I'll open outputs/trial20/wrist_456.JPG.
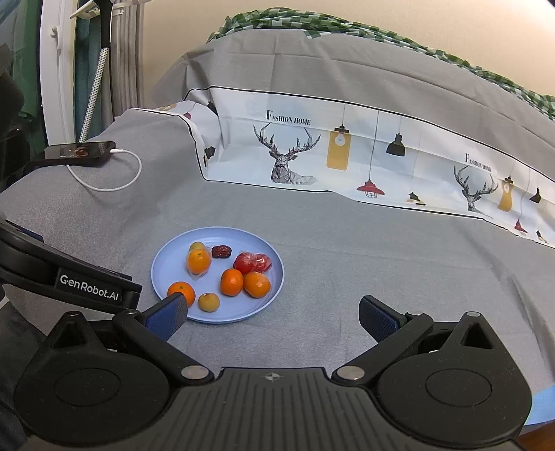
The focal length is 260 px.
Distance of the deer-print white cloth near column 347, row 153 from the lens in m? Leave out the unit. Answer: 0.706
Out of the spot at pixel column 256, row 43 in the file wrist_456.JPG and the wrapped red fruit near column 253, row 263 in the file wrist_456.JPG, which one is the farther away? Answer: spot at pixel column 256, row 43 in the file wrist_456.JPG
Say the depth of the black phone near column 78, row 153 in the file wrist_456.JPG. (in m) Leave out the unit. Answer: 0.326
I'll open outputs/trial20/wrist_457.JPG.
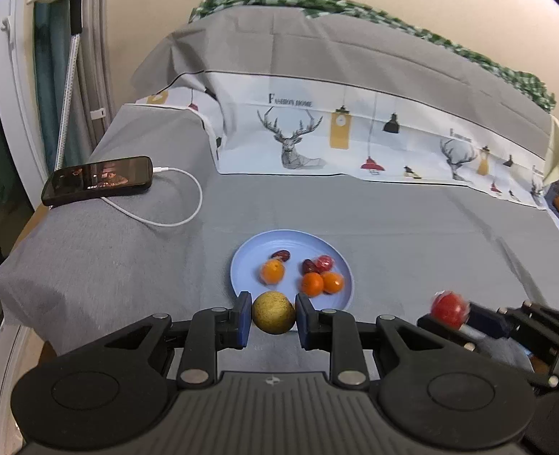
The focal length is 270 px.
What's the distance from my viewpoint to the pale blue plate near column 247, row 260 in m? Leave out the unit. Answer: 0.435
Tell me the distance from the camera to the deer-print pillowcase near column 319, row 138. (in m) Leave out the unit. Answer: 0.735
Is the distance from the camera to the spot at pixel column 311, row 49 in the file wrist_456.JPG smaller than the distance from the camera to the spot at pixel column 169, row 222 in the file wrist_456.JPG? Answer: nope
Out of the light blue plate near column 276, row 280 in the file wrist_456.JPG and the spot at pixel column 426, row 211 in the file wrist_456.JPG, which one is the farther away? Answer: spot at pixel column 426, row 211 in the file wrist_456.JPG
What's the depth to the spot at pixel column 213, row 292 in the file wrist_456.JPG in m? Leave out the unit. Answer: 0.357
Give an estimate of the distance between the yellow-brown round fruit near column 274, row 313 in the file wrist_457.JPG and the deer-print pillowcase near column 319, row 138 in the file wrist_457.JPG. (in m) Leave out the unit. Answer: 0.692
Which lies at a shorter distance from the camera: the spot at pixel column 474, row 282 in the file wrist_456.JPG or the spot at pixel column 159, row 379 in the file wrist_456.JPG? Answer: spot at pixel column 159, row 379 in the file wrist_456.JPG
